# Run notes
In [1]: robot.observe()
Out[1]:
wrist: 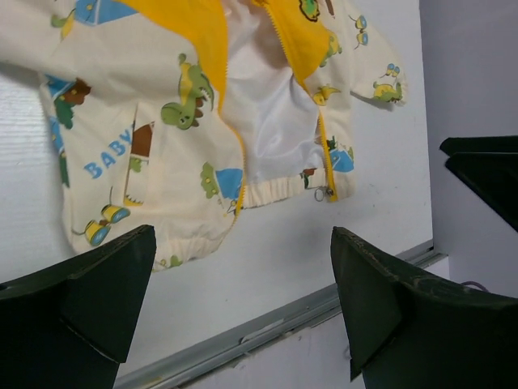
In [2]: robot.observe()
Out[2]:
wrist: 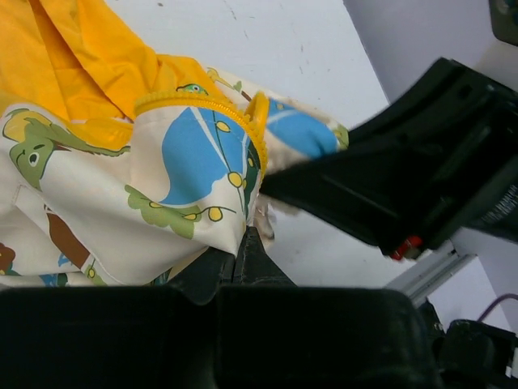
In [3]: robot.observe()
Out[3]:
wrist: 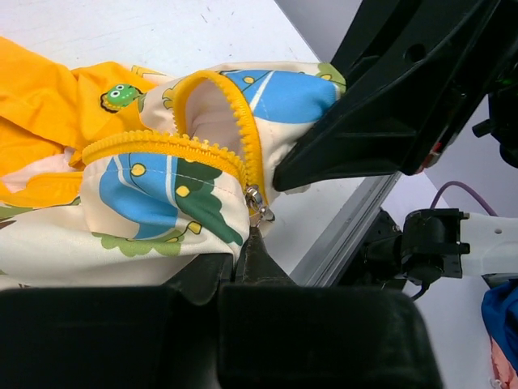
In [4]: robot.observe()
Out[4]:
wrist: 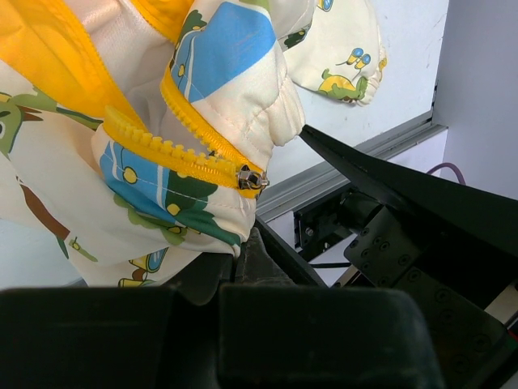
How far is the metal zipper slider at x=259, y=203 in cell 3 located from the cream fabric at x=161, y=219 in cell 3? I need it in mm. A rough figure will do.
43

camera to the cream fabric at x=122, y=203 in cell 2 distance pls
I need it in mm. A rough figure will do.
118

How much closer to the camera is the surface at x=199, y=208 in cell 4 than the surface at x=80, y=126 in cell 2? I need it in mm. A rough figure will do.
210

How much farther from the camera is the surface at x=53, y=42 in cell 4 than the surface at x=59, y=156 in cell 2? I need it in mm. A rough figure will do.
80

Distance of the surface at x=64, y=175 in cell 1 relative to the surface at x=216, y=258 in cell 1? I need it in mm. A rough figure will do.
179

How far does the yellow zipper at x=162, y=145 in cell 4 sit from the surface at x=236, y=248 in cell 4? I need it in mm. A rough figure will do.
42

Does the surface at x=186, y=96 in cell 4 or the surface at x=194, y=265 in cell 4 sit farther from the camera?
surface at x=186, y=96 in cell 4

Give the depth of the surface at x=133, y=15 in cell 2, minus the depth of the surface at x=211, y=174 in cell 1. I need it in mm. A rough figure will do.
69

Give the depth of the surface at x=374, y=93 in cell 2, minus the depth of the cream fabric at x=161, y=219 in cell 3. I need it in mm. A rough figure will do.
493

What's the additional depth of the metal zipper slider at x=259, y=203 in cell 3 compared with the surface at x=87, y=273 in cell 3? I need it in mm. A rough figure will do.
23

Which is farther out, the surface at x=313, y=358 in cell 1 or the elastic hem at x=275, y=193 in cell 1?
surface at x=313, y=358 in cell 1

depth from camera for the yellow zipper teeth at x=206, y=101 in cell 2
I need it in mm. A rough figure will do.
129

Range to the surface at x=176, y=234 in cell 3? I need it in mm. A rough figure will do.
108

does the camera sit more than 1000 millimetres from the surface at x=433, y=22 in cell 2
no

